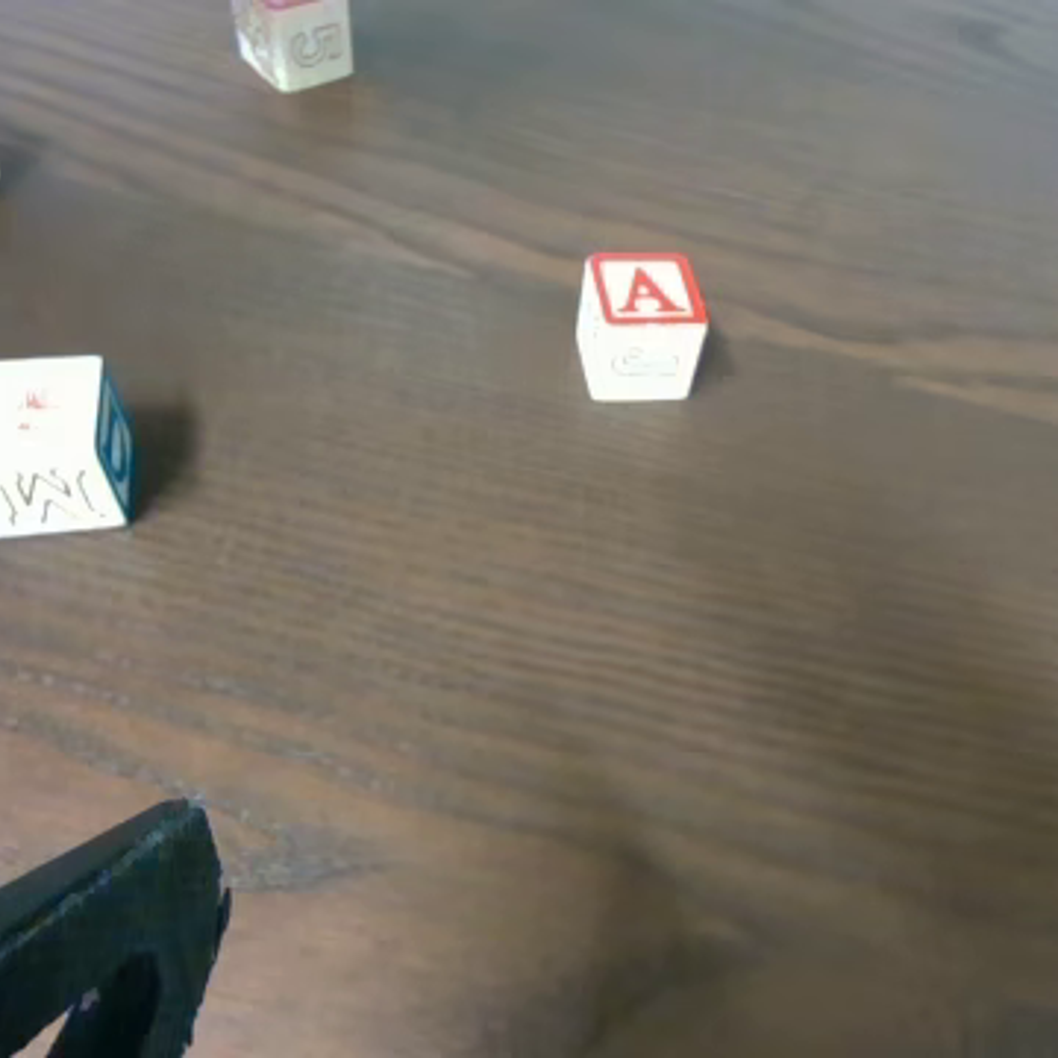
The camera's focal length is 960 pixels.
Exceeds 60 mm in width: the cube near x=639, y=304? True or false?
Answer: false
